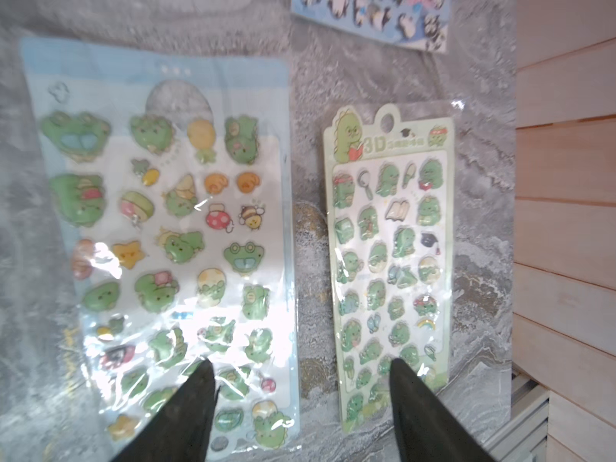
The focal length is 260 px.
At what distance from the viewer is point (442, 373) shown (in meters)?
0.22

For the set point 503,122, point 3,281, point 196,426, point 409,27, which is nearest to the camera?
point 196,426

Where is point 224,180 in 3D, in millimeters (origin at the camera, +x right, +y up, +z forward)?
(-41, 23, 124)

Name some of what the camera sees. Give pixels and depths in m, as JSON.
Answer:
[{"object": "frog sheet", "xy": [165, 240], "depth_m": 0.119}, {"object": "dinosaur sheet", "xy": [389, 260], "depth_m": 0.174}]

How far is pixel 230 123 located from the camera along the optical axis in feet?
0.39

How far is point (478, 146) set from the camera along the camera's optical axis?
18.7 centimetres

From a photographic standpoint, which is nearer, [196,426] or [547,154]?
[196,426]

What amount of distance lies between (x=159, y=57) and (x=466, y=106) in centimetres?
18.3

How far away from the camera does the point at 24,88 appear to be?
9.1cm

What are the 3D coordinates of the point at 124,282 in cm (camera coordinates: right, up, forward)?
(-8.3, -2.1, 11.6)

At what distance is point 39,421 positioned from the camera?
114 millimetres

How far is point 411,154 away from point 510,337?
0.694 feet

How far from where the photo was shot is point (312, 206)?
0.14 m

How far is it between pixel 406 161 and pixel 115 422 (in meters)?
0.21

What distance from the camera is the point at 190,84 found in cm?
11.1

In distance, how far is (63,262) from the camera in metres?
0.11

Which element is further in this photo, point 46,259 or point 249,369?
point 249,369

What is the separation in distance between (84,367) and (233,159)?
11.2cm
